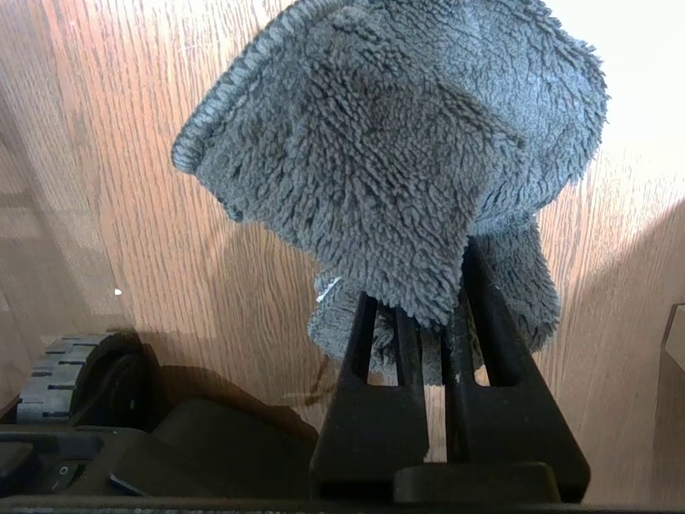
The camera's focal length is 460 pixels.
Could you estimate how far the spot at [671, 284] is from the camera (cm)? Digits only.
39.0
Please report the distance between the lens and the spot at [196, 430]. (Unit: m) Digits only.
0.541
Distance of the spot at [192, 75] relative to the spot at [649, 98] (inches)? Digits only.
15.6
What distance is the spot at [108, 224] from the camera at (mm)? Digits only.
522
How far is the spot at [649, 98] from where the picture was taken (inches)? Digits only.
13.2
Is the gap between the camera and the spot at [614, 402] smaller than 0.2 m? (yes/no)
no
